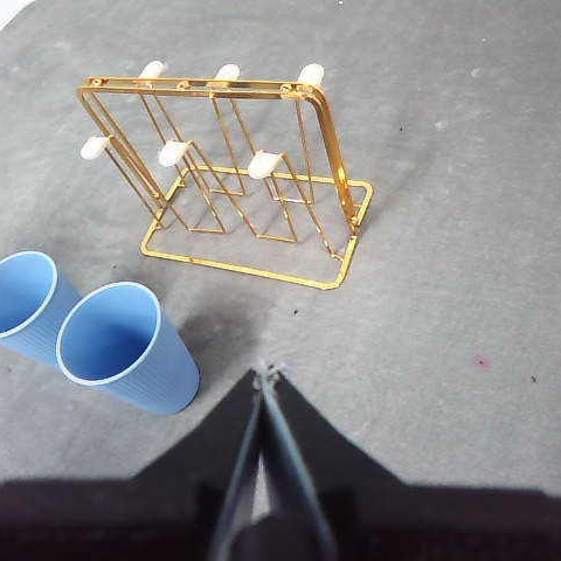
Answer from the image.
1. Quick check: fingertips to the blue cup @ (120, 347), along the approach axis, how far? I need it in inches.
11.6 inches
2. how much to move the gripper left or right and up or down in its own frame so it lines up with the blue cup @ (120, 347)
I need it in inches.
5.0 inches to the left; 5.7 inches down
